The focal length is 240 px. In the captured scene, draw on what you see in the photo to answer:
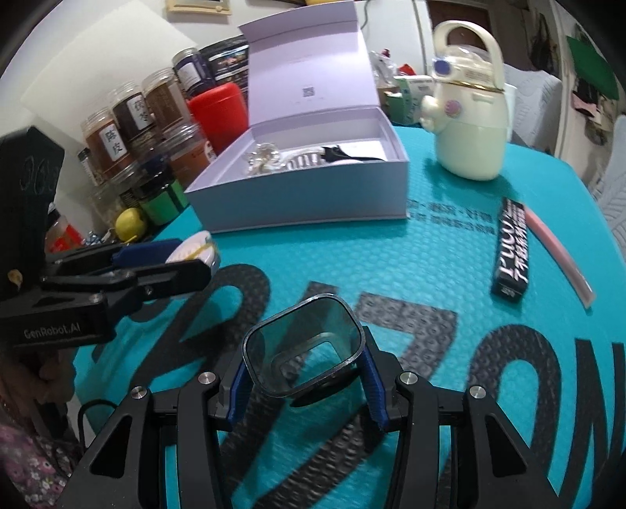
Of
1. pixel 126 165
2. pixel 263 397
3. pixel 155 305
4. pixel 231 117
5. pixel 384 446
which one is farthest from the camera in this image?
pixel 231 117

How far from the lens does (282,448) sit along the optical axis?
4.11 inches

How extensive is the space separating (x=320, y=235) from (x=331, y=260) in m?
0.033

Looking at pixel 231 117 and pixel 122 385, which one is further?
pixel 231 117

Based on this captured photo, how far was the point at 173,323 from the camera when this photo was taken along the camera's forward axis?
18.1 centimetres

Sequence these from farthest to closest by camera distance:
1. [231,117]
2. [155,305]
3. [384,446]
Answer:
1. [231,117]
2. [155,305]
3. [384,446]

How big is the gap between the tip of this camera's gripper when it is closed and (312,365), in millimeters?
24

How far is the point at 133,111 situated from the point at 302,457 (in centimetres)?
46.1

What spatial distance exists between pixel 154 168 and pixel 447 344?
441 mm

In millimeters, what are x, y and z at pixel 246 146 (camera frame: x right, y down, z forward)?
(-100, -195, 347)

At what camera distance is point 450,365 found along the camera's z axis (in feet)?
0.377

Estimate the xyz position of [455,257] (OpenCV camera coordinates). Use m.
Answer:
(0.115, -0.008, 0.164)

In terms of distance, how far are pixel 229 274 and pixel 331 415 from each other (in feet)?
0.475

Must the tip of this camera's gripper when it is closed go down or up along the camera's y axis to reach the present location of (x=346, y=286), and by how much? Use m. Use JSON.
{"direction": "up", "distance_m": 0.023}

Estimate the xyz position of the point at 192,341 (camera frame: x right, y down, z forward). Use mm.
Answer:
(-90, 58, 165)

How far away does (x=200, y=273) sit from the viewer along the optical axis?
12.7 cm

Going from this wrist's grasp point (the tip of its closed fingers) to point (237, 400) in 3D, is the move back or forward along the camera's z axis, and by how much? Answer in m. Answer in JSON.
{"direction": "back", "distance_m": 0.058}

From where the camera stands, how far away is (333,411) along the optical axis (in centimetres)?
11.5

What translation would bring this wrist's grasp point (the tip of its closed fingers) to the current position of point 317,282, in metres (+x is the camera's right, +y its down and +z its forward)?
(0.006, -0.025, 0.049)

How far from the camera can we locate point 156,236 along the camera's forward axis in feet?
0.984

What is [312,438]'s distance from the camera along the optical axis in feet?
0.349

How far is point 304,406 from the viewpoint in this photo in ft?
0.389

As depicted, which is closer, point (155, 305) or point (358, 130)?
point (155, 305)

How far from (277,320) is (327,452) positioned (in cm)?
8.0

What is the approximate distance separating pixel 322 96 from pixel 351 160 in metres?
0.169

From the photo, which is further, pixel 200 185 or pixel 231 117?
pixel 231 117

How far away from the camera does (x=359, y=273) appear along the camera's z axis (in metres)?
0.175
